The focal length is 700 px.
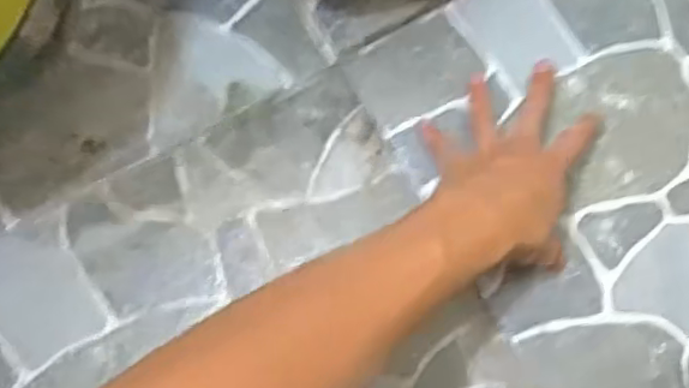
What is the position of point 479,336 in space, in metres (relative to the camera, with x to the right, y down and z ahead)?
(0.102, 0.108, 0.518)

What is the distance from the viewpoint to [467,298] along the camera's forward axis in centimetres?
52.9

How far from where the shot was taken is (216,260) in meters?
0.553

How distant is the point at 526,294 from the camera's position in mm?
520

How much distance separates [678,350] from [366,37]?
0.348 meters

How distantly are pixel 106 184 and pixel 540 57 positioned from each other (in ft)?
1.115

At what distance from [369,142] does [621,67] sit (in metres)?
0.213

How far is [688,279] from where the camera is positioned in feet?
1.663

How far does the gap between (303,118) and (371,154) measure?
0.059 meters

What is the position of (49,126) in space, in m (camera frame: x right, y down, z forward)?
(-0.199, -0.043, 0.580)

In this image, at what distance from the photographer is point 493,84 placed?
55.7 cm

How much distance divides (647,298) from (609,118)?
149 mm

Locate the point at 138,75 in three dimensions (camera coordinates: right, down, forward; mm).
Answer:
(-140, -83, 582)

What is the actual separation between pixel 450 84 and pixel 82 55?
26.4 cm

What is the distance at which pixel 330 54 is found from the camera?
584 millimetres

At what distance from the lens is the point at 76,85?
0.580m

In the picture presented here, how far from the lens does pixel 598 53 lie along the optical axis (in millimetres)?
556

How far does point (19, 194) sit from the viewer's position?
57.8cm
